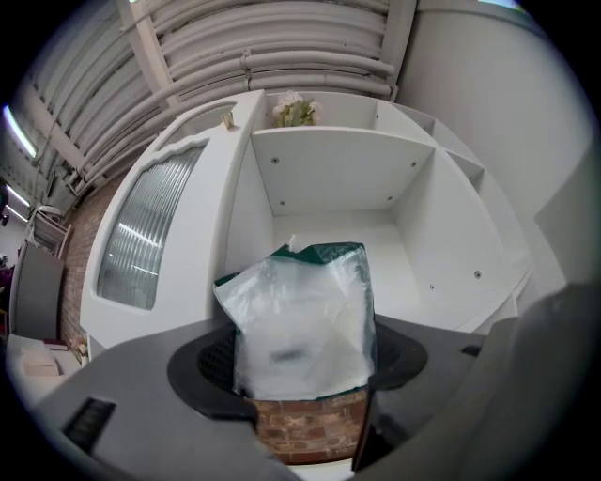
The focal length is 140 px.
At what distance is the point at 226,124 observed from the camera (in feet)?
0.589

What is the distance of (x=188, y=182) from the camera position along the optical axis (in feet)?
0.440

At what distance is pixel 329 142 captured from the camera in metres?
0.226

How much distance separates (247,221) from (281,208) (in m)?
0.210

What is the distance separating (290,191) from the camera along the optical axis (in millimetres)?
332

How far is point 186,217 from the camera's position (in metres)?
0.113

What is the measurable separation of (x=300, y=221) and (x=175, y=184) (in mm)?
309

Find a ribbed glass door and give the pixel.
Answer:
(142, 236)

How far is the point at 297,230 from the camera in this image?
392 mm

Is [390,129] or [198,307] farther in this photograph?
[390,129]

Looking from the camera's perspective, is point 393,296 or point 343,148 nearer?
point 343,148

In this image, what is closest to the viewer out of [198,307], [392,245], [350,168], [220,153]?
[198,307]

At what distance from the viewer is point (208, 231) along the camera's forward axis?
107mm

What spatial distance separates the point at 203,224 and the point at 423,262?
0.453 meters

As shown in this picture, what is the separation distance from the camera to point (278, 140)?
21.6 cm

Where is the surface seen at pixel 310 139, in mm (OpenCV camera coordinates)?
(17, -178, 220)

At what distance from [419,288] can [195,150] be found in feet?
1.926

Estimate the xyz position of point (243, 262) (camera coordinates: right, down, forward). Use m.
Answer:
(-0.066, 0.026, 0.156)
